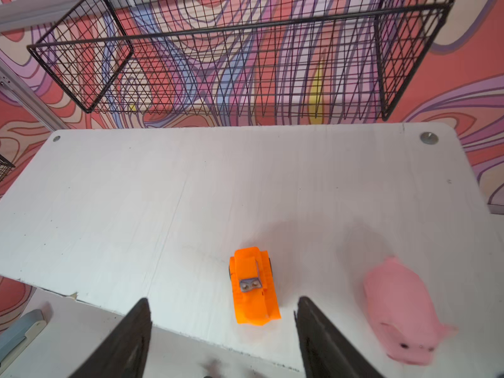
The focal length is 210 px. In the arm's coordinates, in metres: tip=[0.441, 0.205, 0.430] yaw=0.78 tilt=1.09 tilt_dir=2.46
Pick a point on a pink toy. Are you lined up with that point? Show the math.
Pink toy: pixel (409, 329)
Where the gripper would land if it went straight down: (240, 322)
Offset right in the image ~ 0.088 m
Offset up in the image ~ -0.005 m
Image right, in the arm's axes = (cos(yaw), sin(yaw)) = (cos(0.78), sin(0.78)) = (0.711, 0.703)
Image up, in the arm's axes = (-sin(yaw), cos(yaw)) = (-0.703, 0.711)
Move = offset right * image right + offset up * image up = 0.088 * (0.711, 0.703) + (-0.005) * (-0.703, 0.711) = (0.066, 0.058) m
Goal = tip + move = (0.441, 0.205) + (0.066, 0.058) = (0.507, 0.263) m
Length of the move = sqrt(0.066**2 + 0.058**2) = 0.088 m
Lined up (within 0.02 m)? 0.088 >= 0.02, so no
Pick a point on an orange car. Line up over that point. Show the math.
Orange car: pixel (254, 294)
Where the gripper would land if it went straight down: (240, 322)
Offset right in the image ~ 0.011 m
Offset up in the image ~ 0.013 m
Image right, in the arm's axes = (cos(yaw), sin(yaw)) = (cos(0.78), sin(0.78)) = (0.711, 0.703)
Image up, in the arm's axes = (-sin(yaw), cos(yaw)) = (-0.703, 0.711)
Move = offset right * image right + offset up * image up = 0.011 * (0.711, 0.703) + 0.013 * (-0.703, 0.711) = (-0.001, 0.017) m
Goal = tip + move = (0.441, 0.205) + (-0.001, 0.017) = (0.440, 0.222) m
Length of the move = sqrt((-0.001)**2 + 0.017**2) = 0.017 m
Lined up already (within 0.02 m)? 0.017 < 0.02, so yes
